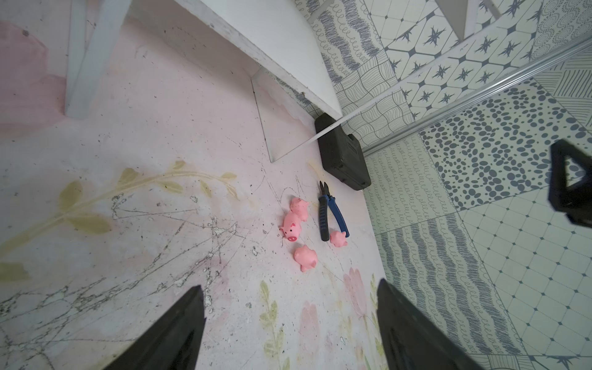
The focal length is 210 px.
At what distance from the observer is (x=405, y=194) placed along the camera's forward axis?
81.0cm

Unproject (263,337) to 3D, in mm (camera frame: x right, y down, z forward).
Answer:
(-36, 190, 267)

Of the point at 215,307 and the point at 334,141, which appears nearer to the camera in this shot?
the point at 215,307

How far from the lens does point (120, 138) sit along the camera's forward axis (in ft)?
0.729

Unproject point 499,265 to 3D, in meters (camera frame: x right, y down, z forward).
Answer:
(0.590, 0.229, 0.589)

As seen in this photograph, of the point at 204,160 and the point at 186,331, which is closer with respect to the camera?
the point at 186,331

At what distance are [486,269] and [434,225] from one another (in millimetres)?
167

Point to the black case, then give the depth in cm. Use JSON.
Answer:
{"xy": [343, 154], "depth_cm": 59.7}

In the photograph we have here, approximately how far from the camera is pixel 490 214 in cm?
63.3

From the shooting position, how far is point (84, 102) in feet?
0.599

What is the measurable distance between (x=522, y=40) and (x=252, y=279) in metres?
0.928

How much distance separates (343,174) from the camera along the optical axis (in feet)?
2.101

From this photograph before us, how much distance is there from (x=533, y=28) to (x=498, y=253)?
23.33 inches

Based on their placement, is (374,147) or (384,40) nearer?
(384,40)

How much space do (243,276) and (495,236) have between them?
746 millimetres

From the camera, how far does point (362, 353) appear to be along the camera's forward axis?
1.393 feet

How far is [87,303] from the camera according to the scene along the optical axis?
0.530ft

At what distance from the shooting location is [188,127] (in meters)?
0.295
